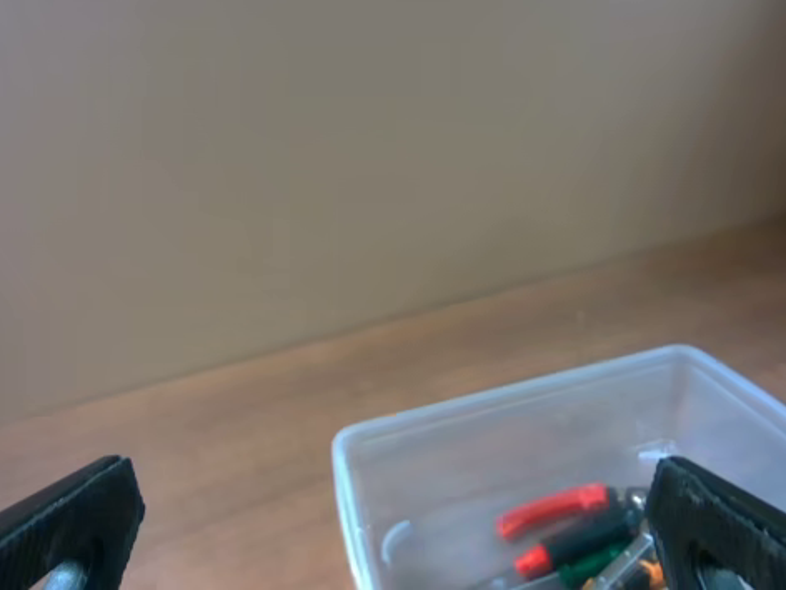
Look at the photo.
With respect to the gripper tips, the lateral displacement of the container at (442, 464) is 35 mm right.
The distance between the lens and the container is 429 mm.
